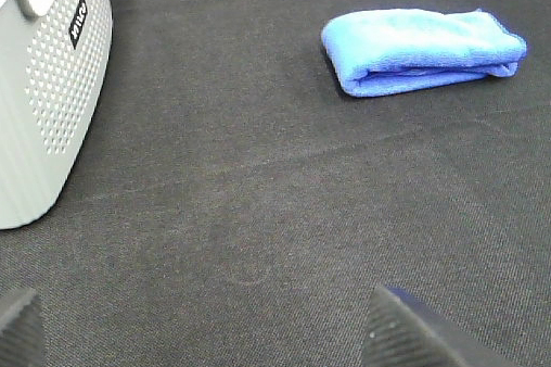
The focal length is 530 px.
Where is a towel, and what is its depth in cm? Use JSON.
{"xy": [393, 51], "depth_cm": 49.7}
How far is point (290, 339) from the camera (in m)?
0.374
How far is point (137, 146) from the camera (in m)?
0.505
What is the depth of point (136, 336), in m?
0.380
